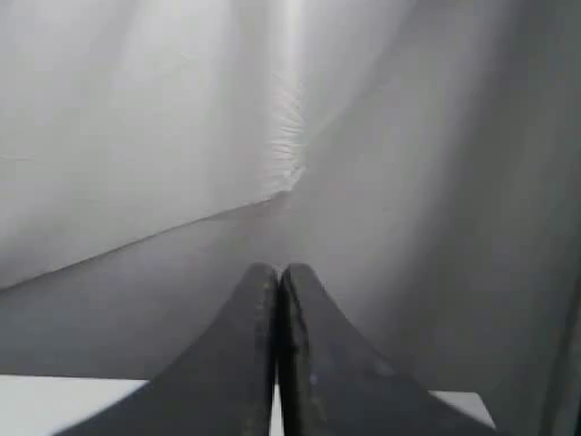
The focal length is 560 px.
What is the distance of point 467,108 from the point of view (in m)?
0.841

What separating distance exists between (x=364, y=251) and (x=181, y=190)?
304 mm

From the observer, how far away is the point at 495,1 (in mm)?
794

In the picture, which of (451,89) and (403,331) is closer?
(451,89)

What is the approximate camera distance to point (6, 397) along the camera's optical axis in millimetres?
673

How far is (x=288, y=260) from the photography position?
2.990 feet

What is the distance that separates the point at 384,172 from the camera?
0.863 m

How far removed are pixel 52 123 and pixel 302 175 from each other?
37.5 centimetres

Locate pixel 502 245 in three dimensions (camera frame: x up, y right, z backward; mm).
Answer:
(-42, 337, -920)

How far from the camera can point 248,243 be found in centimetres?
89.8

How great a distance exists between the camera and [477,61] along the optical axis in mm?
819

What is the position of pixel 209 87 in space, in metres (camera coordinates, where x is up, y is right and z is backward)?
(0.186, -0.115, -0.791)

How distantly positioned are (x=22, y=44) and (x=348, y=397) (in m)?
0.830

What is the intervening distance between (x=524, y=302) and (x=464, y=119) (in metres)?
0.328

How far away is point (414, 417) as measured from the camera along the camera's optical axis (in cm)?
6.3

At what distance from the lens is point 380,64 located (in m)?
0.805

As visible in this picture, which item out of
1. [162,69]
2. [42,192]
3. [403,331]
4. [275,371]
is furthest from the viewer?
[403,331]

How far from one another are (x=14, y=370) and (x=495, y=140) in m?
0.864

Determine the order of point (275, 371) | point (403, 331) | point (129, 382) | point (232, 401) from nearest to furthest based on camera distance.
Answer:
1. point (232, 401)
2. point (275, 371)
3. point (129, 382)
4. point (403, 331)

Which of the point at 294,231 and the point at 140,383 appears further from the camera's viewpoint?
the point at 294,231

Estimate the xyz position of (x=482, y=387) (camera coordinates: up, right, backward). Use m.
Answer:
(-0.286, 0.325, -1.002)

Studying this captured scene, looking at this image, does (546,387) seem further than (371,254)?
Yes

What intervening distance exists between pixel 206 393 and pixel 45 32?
0.806 meters
